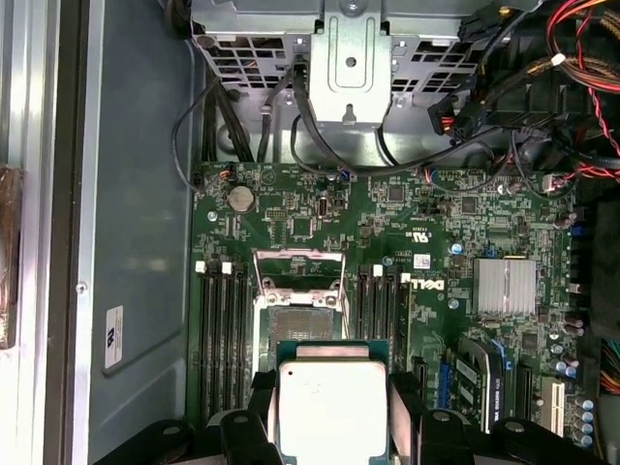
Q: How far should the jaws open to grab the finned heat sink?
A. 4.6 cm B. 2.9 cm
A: A
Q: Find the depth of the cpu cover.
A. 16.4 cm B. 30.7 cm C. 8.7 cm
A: B
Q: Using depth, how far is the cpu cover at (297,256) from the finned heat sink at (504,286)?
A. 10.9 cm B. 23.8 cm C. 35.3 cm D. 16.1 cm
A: D
